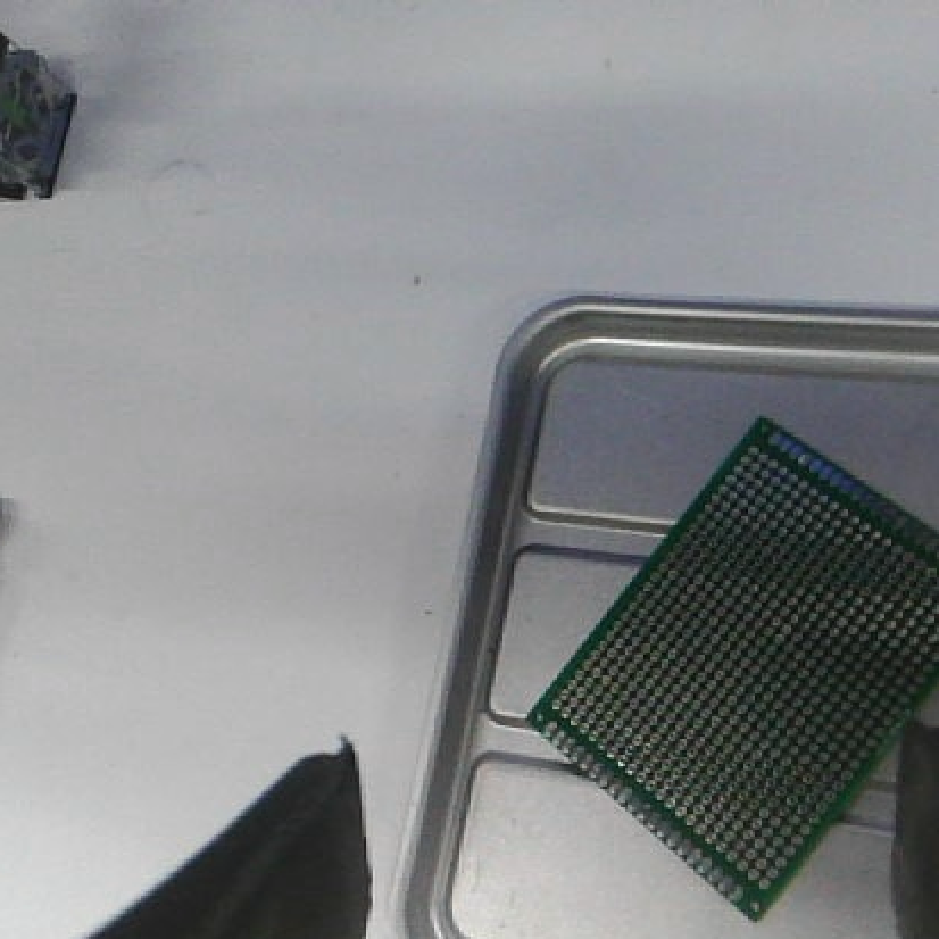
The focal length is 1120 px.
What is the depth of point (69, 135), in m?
0.31
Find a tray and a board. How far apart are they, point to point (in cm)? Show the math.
Tray: pixel (567, 362), depth ≈ 25.1 cm
Board: pixel (771, 662), depth ≈ 22.2 cm
Offset in the image plane ≈ 7.6 cm
Depth offset = 25.1 - 22.2 = 2.9 cm
Total distance = sqrt(offset in the image plane^2 + depth offset^2) = sqrt(7.6^2 + 2.9^2) = 8.1 cm
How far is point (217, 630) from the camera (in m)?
0.26
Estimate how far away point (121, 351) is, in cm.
28.7
